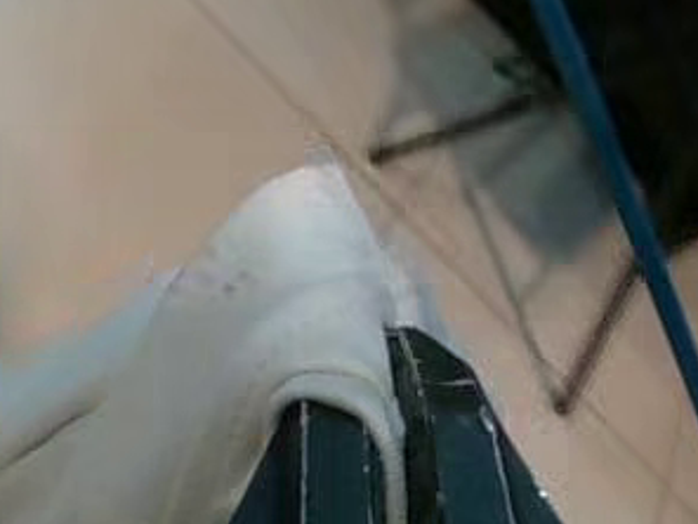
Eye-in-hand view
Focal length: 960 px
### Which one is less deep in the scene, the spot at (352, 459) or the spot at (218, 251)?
The spot at (352, 459) is closer to the camera.

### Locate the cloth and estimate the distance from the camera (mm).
(93, 482), 119 mm

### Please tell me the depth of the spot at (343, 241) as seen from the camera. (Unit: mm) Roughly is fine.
111 mm, roughly.

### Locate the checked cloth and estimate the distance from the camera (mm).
This image doesn't seem to have a checked cloth in it.

